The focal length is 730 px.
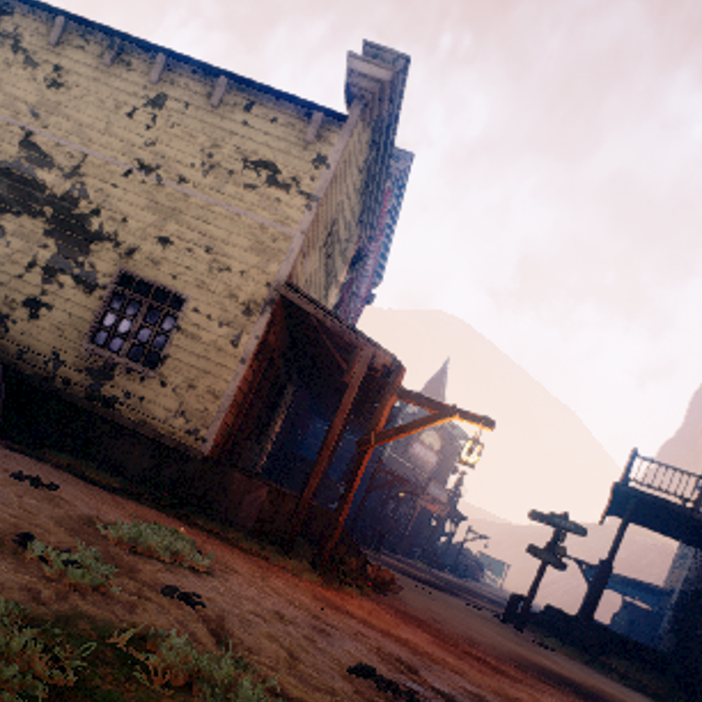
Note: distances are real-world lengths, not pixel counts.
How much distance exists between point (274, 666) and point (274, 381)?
1155 centimetres

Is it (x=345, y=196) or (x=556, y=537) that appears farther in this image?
(x=556, y=537)

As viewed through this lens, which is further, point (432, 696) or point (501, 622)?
point (501, 622)

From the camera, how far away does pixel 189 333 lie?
12214 millimetres

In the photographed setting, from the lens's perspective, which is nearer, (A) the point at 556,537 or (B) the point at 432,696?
(B) the point at 432,696

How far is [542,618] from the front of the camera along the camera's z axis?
2293cm

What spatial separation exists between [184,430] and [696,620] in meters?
17.1

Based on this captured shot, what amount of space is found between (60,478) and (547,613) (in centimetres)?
1810

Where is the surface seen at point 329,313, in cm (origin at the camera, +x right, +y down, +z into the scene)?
(-44, -60, 1242)

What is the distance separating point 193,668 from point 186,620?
134 centimetres

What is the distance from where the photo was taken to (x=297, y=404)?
2571 cm

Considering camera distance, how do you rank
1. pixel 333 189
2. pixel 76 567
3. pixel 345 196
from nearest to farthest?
pixel 76 567 → pixel 333 189 → pixel 345 196

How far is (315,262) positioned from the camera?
50.0ft

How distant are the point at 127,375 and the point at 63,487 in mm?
3844

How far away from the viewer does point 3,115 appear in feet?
42.2

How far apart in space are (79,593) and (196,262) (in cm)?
876

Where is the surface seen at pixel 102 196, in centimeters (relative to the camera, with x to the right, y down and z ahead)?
(-440, -268, 1265)

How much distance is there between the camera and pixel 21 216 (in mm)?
12525

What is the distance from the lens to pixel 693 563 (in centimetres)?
2836

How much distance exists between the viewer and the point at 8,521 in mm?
5378

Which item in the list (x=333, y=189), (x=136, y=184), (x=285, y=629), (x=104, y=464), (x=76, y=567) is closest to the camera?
(x=76, y=567)

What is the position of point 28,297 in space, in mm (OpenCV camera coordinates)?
(-5625, -929, 12252)

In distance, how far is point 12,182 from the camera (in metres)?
12.7
